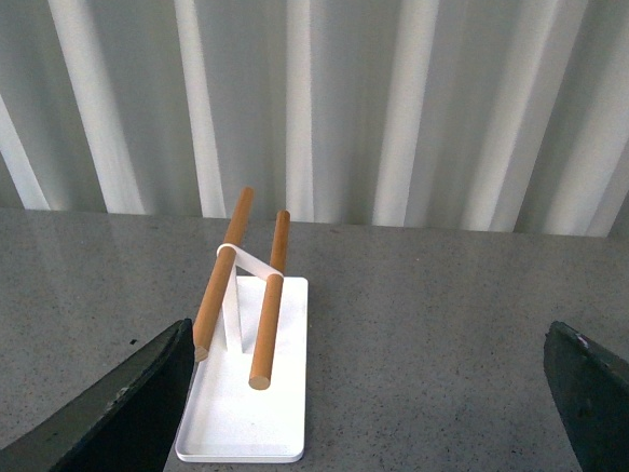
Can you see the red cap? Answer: no
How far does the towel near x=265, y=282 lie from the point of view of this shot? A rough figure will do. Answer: This photo doesn't show any towel.
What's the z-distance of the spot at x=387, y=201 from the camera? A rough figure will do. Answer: 684mm
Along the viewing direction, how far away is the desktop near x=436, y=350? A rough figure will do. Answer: 465mm
